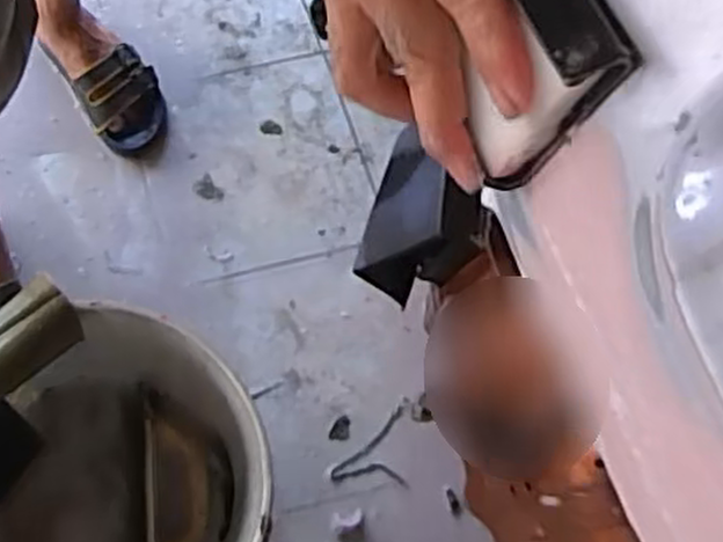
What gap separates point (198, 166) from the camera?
116.2 cm

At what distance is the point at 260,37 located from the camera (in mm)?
1252

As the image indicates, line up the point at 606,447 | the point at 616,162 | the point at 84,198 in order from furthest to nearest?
the point at 84,198 > the point at 606,447 > the point at 616,162

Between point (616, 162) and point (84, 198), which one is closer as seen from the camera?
point (616, 162)

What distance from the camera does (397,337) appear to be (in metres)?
1.14

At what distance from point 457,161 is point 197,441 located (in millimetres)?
660

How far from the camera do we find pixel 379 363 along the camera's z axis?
3.702 feet

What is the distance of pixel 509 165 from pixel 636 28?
70mm

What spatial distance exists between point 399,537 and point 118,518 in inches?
13.50

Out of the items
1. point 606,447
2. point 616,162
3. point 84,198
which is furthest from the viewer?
point 84,198

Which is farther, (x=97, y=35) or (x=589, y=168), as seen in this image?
(x=97, y=35)

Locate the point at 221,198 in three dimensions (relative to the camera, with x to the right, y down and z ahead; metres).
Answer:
(-0.191, -0.098, 1.150)

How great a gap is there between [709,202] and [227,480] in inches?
28.59

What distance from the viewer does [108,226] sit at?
1104 mm

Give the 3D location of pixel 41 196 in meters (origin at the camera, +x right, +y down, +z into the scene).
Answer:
(-0.430, -0.100, 1.095)

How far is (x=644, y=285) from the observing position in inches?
12.38

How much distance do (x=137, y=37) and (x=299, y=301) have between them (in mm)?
460

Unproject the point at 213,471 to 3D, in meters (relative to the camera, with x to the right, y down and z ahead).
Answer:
(-0.163, 0.215, 0.930)

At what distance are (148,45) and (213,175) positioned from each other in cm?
23.1

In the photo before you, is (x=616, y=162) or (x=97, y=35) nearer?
(x=616, y=162)

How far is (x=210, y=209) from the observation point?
45.06 inches

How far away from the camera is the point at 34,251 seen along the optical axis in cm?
106.6

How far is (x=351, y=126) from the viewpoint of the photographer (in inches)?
48.27
